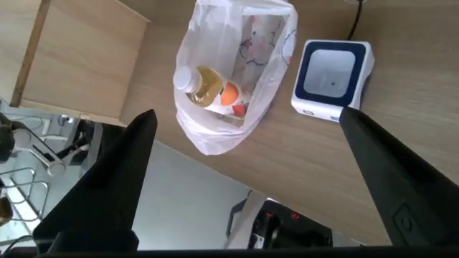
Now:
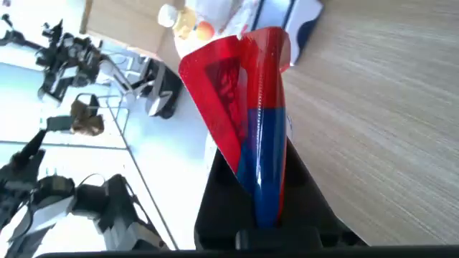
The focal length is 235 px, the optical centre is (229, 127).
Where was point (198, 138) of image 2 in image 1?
[154, 203]
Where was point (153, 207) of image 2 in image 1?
out of view
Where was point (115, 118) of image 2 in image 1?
[27, 197]
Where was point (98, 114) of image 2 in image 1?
[2, 196]
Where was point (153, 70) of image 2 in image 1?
[85, 133]
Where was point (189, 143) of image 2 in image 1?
[143, 211]
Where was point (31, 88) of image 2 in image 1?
out of view
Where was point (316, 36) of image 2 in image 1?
[373, 91]
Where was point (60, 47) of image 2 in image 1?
out of view
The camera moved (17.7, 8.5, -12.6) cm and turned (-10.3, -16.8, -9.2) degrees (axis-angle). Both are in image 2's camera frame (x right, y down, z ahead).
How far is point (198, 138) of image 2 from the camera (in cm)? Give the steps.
In image 1: (154, 203)
Lens distortion: small
Corrected for the turn = (154, 203) rotated by (10.3, 16.8, 9.2) degrees = (220, 149)
Parallax in x = 220 - 198 = 22 px
Pixels from centre = 220 - 229 = -9 px
Depth = (focal length × move right - pixels from centre × move ahead) / parallax = (235 × 17.7 - (-9) × (-12.6)) / 22 = (4159.5 - 113.4) / 22 = 4046.1 / 22 = 183.9 cm
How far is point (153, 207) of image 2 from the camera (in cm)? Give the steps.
In image 1: out of view, so can't triangulate
Depth by eye ≈ 223.1 cm
